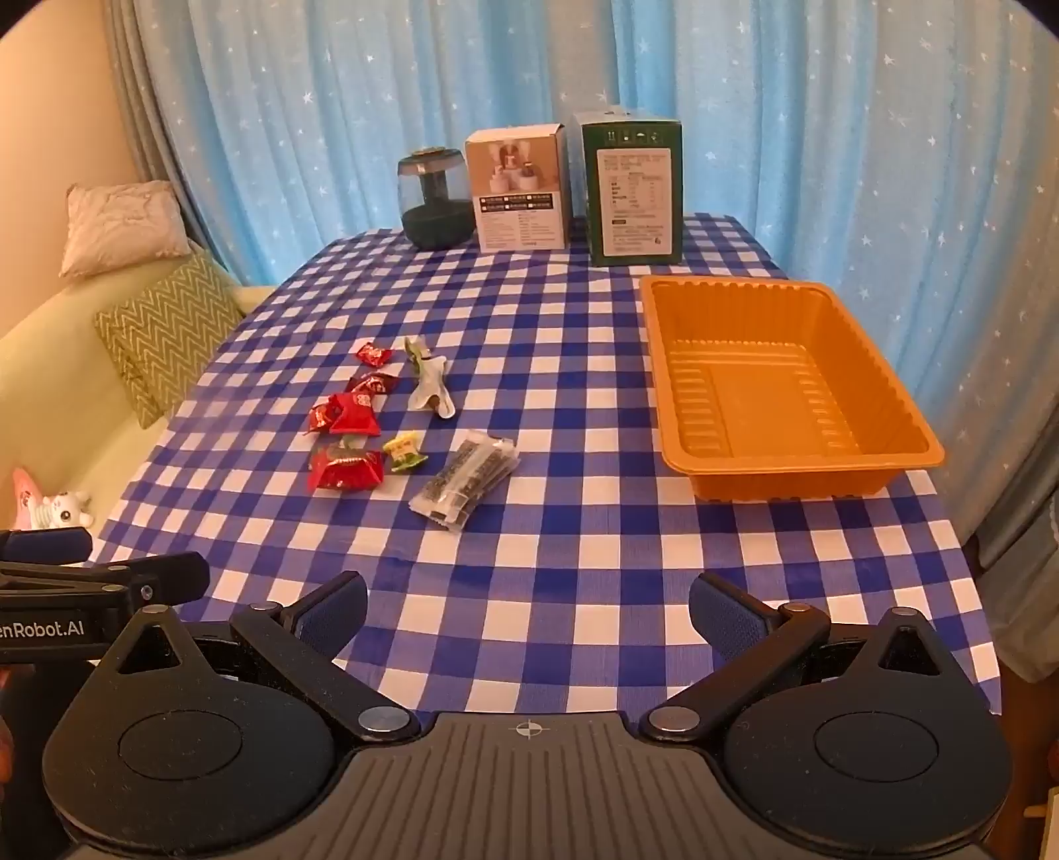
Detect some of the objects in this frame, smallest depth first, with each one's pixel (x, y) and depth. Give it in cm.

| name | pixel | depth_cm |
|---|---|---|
| red snack package | [333, 465] | 37.0 |
| clear plastic snack package | [482, 460] | 37.3 |
| yellow candy wrapper | [403, 451] | 40.4 |
| orange plastic bin | [766, 389] | 42.6 |
| red snack package | [357, 415] | 43.6 |
| red snack package | [322, 416] | 44.1 |
| red snack package | [372, 382] | 47.6 |
| red snack package | [370, 354] | 51.8 |
| dark green box | [632, 163] | 53.0 |
| brown cardboard box | [519, 184] | 64.0 |
| dark green glass container | [437, 213] | 73.2 |
| blue curtain | [288, 124] | 92.6 |
| green zigzag pillow | [171, 331] | 106.2 |

